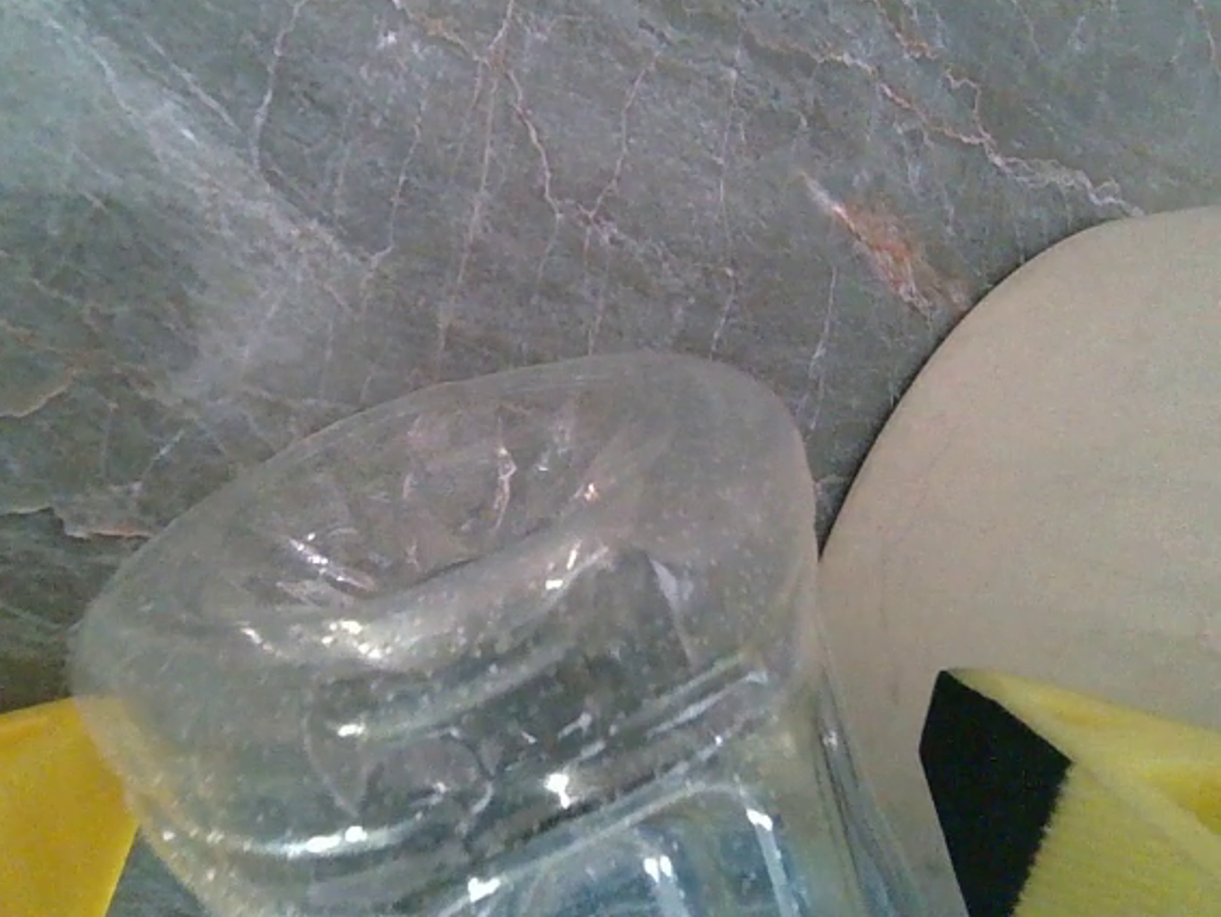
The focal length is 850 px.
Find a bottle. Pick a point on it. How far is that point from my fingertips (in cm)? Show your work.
Where the fingertips would meet: at (530, 715), depth ≈ 9.4 cm
Bottle: at (479, 657), depth ≈ 10.1 cm
Forward = object depth - fingertip depth = 10.1 - 9.4 = 0.7 cm
Right of the fingertips ≈ -0.6 cm
Down from the fingertips ≈ -0.4 cm
Distance = √(forward² + right² + down²) = √(0.7² + (-0.6)² + (-0.4)²) = 1.0 cm
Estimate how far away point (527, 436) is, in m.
0.110
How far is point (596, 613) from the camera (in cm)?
10.8
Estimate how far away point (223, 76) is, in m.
0.094
